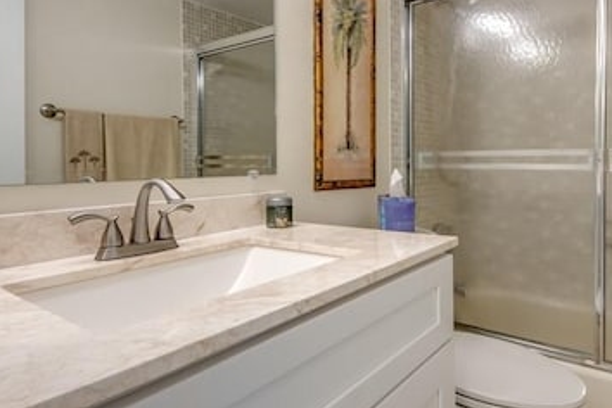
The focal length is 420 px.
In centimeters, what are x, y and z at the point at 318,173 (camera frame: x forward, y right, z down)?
(142, 6, -11)

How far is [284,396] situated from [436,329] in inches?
17.8

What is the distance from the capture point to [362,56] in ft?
5.20

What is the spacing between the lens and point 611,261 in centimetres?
151

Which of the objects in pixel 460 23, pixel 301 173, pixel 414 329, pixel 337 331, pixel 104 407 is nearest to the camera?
pixel 104 407

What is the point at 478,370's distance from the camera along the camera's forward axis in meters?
1.13

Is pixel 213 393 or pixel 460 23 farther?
pixel 460 23

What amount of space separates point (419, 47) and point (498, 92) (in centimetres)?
42

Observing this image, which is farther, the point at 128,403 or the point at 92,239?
the point at 92,239

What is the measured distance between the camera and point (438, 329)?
2.89ft

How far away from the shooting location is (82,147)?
35.7 inches

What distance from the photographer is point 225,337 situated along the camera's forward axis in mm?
460

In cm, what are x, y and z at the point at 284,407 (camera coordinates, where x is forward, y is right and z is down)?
(54, -2, 24)

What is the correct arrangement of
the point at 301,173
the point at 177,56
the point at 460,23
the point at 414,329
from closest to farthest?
1. the point at 414,329
2. the point at 177,56
3. the point at 301,173
4. the point at 460,23

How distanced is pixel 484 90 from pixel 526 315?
103 cm

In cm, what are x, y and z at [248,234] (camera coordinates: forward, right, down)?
(109, -13, 7)

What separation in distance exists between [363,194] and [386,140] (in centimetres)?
29

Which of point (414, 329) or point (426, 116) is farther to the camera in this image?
point (426, 116)

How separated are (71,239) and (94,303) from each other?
6.4 inches

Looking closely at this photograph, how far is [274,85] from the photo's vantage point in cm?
126

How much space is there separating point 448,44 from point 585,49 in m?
0.58

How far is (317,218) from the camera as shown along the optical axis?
143 cm

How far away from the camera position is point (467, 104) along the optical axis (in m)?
1.89
